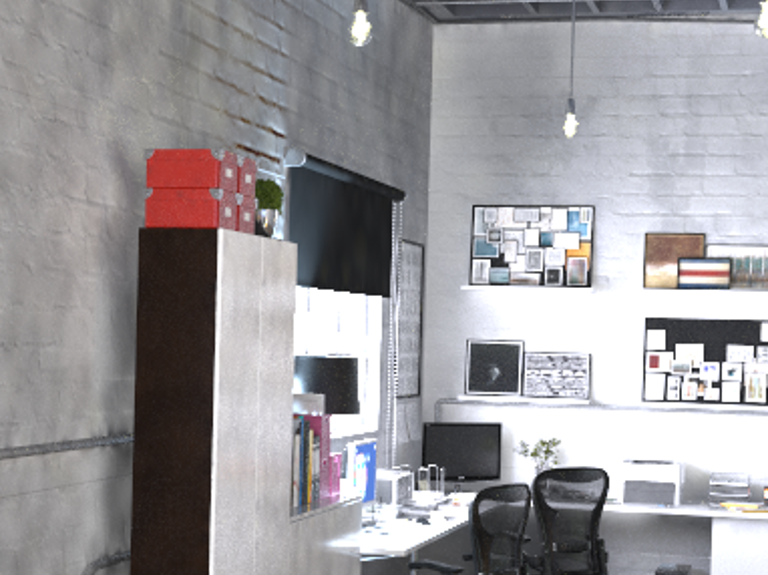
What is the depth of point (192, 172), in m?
5.87
